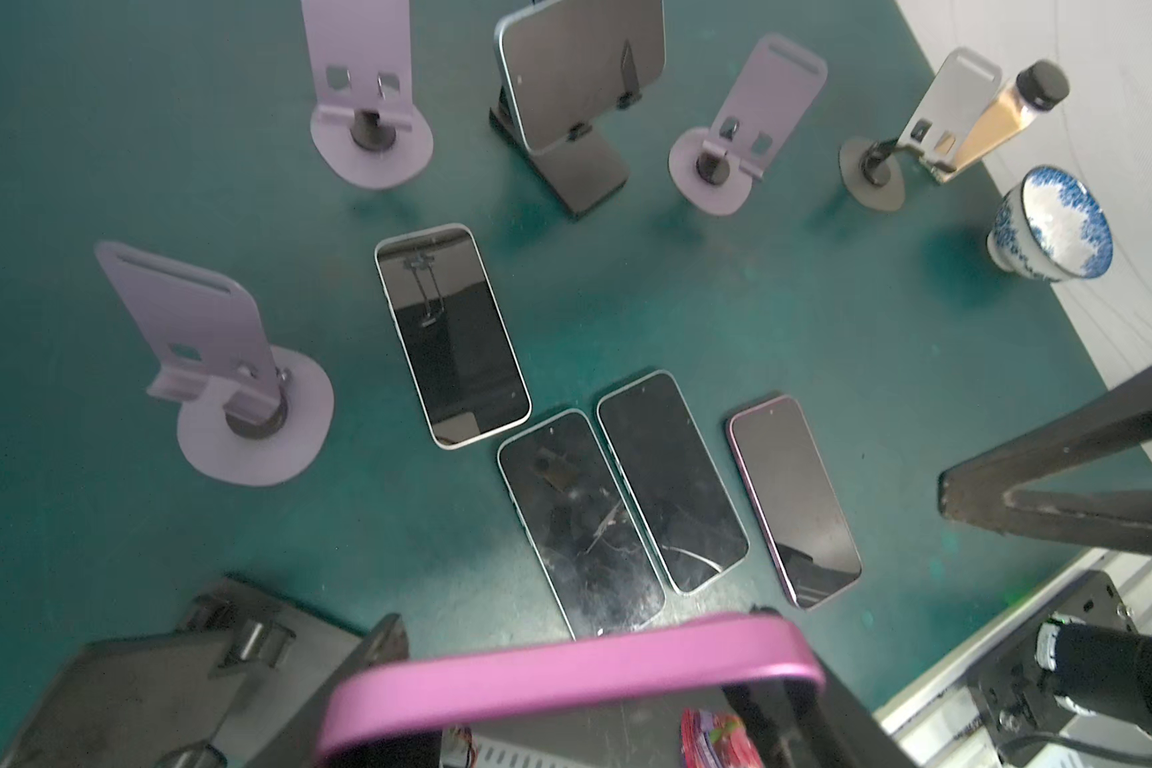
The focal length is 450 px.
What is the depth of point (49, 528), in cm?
24.6
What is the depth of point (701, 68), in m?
0.456
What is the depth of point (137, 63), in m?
0.316
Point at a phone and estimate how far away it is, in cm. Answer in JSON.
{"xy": [445, 313], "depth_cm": 32.3}
